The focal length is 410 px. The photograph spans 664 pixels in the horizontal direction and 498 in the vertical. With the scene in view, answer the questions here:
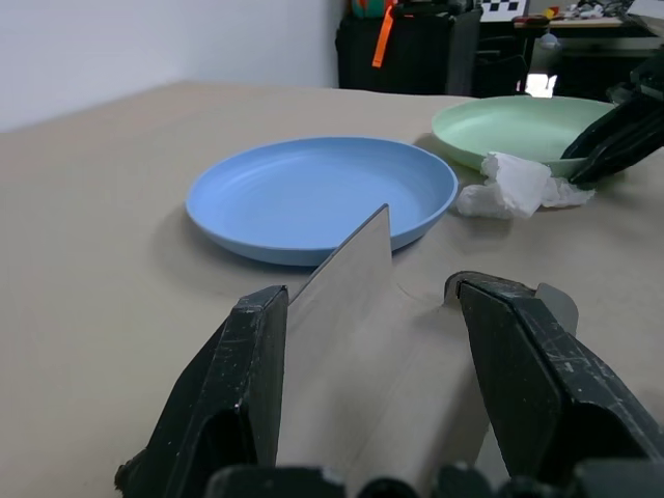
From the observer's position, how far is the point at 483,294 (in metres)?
0.088

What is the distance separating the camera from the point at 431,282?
0.228 metres

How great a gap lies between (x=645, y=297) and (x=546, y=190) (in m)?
0.100

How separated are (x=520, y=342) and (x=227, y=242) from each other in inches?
7.71

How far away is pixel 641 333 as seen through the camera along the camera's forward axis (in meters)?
0.191

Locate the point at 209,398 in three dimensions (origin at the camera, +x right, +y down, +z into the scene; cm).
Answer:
(-1.9, 2.2, 6.2)

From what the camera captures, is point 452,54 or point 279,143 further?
point 452,54

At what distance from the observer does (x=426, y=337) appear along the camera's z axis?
0.195 metres

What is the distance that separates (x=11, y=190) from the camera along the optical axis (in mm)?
385

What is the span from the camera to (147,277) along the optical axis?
252mm

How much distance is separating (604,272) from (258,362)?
23.2 cm

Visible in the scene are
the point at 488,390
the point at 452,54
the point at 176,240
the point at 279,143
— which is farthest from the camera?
the point at 452,54

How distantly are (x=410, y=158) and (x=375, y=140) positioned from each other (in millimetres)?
45

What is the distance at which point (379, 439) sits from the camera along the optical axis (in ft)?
0.501

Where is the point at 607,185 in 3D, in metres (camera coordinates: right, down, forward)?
(0.215, -0.051, 0.317)

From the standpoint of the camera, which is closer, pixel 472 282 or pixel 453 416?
pixel 472 282

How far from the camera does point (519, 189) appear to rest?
0.265 m

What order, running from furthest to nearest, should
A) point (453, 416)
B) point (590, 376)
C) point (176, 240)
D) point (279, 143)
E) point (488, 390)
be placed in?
point (279, 143), point (176, 240), point (453, 416), point (488, 390), point (590, 376)

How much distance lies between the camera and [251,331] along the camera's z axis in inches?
2.90

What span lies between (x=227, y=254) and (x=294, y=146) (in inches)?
6.04

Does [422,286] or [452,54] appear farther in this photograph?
[452,54]

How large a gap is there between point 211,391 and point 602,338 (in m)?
0.194

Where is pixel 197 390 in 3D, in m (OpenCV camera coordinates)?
(-0.021, 0.022, 0.063)
